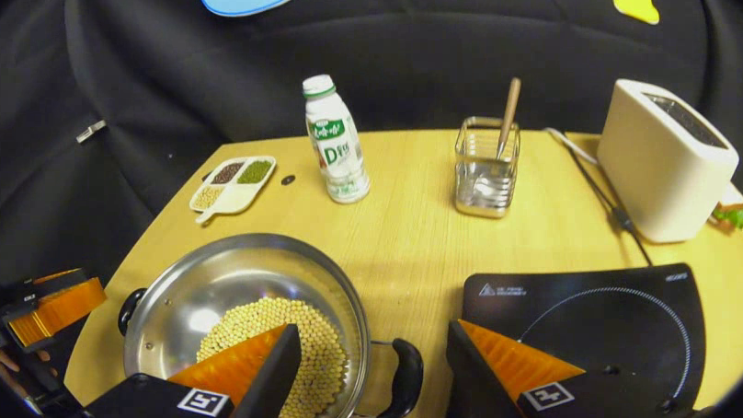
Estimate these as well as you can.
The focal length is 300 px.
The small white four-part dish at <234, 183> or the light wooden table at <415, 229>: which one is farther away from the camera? the small white four-part dish
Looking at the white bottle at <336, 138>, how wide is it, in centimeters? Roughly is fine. 6 centimeters
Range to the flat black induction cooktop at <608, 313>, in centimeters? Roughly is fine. 19 centimeters
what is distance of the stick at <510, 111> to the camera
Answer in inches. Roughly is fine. 14 inches
